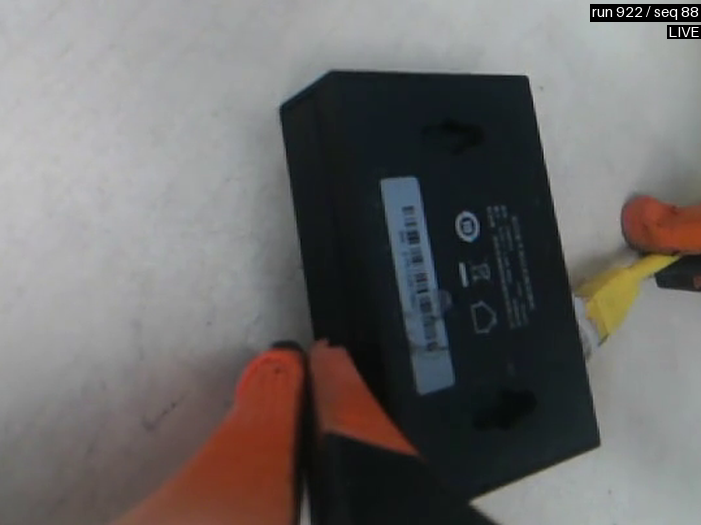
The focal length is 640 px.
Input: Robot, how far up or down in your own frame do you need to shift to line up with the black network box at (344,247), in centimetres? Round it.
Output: 3 cm up
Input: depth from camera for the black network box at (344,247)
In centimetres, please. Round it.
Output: 12 cm
